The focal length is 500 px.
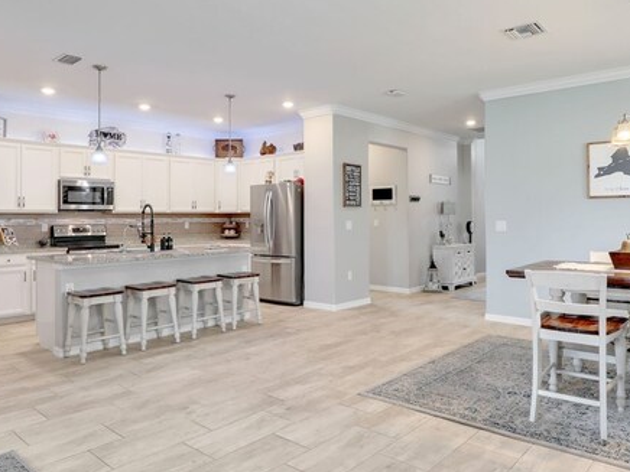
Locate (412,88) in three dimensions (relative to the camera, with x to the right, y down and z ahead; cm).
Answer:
(114, -172, 566)

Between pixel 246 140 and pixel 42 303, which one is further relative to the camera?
pixel 246 140

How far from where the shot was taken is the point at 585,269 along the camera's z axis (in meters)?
3.65

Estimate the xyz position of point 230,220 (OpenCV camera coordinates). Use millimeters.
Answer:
(-1511, -297, 8954)

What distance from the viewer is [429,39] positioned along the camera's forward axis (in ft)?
13.4

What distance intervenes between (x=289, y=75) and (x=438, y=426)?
3682 millimetres

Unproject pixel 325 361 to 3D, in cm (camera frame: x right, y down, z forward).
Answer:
(10, 109, 438)

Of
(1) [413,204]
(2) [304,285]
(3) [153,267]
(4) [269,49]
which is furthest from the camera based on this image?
(1) [413,204]

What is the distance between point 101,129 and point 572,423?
6.94 metres

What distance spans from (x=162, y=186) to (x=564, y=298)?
19.6 ft

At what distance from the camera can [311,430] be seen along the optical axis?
9.81 feet

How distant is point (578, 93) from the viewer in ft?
17.0

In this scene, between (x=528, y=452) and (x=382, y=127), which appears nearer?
(x=528, y=452)

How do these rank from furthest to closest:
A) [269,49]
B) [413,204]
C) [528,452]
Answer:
[413,204]
[269,49]
[528,452]

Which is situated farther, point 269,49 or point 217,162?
point 217,162

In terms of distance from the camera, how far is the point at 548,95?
5.39m

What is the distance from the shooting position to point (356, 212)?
6.99 meters

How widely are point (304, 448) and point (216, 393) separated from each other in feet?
3.52

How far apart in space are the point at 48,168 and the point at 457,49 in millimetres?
5324

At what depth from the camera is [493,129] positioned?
5826 mm

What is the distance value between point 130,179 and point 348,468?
5973 mm

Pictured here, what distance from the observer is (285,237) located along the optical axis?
6.99 metres

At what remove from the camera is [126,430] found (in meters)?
3.03
